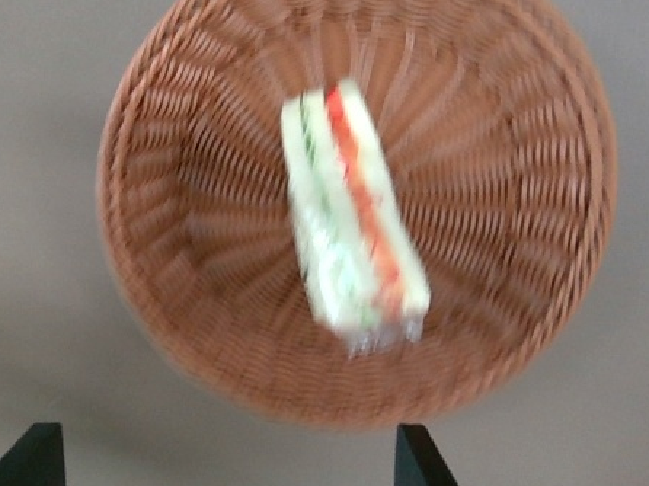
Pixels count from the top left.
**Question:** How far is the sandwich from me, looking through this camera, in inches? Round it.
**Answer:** 11 inches

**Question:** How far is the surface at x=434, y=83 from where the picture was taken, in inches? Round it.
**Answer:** 14 inches

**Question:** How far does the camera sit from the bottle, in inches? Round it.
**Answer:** Bottle not found

